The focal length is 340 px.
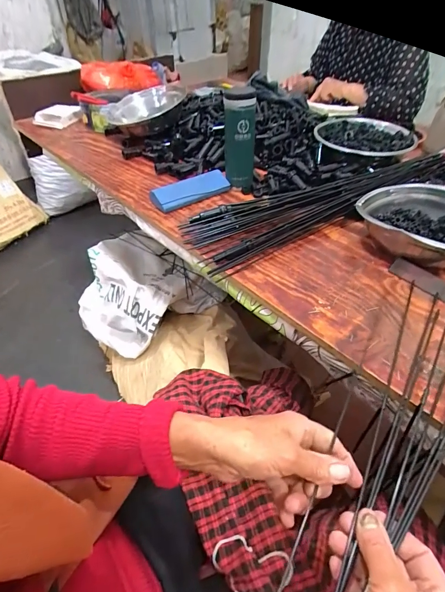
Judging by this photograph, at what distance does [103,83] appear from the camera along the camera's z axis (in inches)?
50.95

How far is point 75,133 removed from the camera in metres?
1.07

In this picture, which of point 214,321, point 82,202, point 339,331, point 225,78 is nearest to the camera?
point 339,331

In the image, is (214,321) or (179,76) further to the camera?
(179,76)

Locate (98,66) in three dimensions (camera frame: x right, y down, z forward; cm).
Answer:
(-46.6, -86.4, 125.9)

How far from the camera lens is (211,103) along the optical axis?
941 mm

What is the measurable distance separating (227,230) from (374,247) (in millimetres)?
255

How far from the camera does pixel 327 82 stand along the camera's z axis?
1141 millimetres

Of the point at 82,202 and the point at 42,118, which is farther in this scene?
the point at 82,202

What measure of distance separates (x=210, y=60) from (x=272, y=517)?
1496mm

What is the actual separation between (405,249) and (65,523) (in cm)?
53.6

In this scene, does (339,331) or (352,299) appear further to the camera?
(352,299)

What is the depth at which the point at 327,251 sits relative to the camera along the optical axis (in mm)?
570

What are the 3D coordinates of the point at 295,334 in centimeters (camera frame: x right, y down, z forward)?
(10.3, 5.4, 47.3)

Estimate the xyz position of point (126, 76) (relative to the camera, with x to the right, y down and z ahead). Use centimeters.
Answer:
(-34.9, -79.8, 121.6)

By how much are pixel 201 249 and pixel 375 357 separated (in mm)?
320

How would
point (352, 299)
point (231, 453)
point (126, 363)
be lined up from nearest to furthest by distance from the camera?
1. point (231, 453)
2. point (352, 299)
3. point (126, 363)

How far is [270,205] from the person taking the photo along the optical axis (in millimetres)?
599

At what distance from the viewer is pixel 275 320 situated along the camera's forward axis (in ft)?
1.62

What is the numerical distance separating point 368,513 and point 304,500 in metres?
0.05

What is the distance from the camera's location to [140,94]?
3.205 ft

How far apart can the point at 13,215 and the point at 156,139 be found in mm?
1687

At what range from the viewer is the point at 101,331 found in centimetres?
110.2
